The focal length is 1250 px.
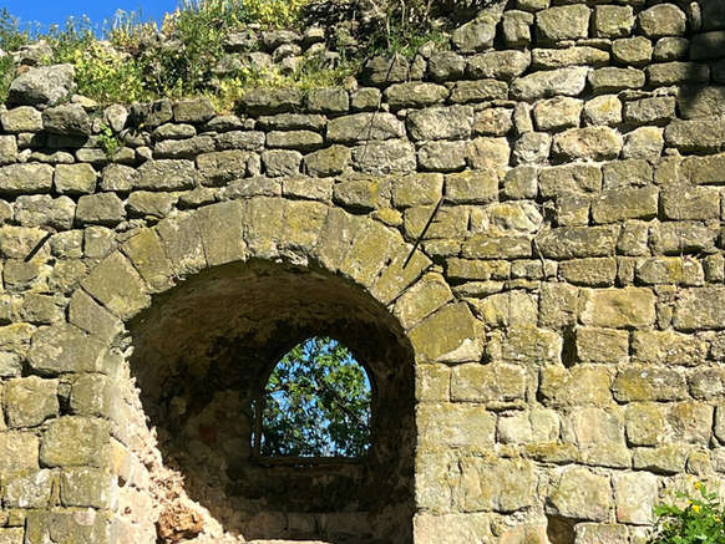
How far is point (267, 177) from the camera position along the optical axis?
22.6 feet

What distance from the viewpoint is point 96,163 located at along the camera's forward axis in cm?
707

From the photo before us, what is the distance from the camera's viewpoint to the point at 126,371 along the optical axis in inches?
274

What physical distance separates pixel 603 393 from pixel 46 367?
2971 mm

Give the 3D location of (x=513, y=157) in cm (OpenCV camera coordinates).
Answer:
(81, -61, 676)

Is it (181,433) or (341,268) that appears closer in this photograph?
(341,268)

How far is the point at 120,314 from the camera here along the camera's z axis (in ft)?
22.3

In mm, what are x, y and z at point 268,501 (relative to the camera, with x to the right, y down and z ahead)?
(-639, 1558, 8421)

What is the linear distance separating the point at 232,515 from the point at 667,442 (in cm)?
314

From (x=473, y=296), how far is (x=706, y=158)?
139 centimetres

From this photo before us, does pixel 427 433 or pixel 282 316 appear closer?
pixel 427 433

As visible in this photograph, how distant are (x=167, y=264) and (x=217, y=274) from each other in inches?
11.4

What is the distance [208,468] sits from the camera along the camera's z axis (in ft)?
27.1

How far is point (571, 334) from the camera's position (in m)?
6.49

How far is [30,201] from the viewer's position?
23.1ft

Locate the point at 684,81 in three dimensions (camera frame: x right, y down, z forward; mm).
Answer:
(1688, -995, 6707)

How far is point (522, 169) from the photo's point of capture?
22.1 ft

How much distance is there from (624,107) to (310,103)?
168 centimetres

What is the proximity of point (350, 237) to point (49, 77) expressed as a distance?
2029 millimetres

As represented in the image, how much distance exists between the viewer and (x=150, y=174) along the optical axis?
699cm
